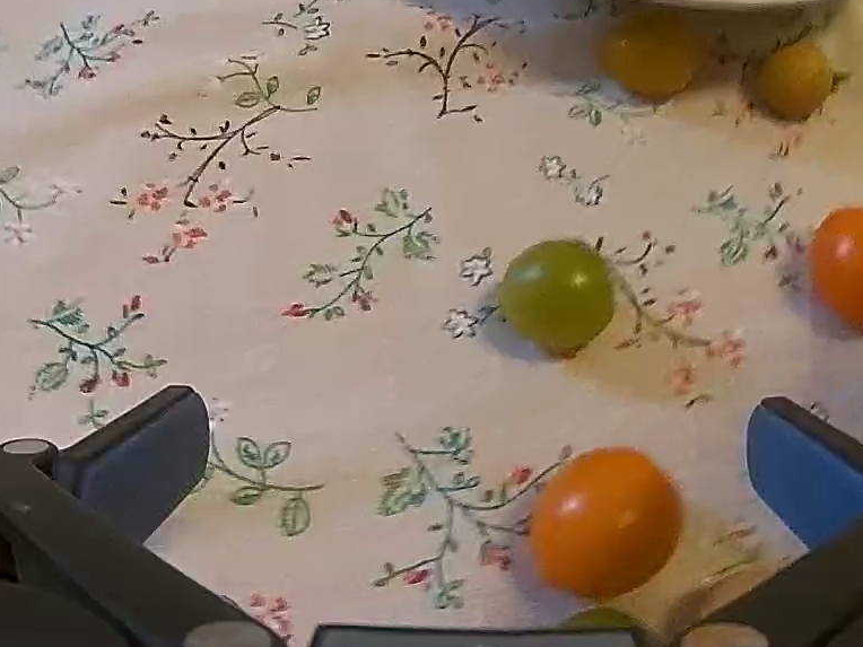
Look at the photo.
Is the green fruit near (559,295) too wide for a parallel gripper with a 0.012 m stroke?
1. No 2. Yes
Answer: 2. Yes
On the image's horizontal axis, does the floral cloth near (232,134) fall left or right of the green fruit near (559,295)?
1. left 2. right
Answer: 1. left
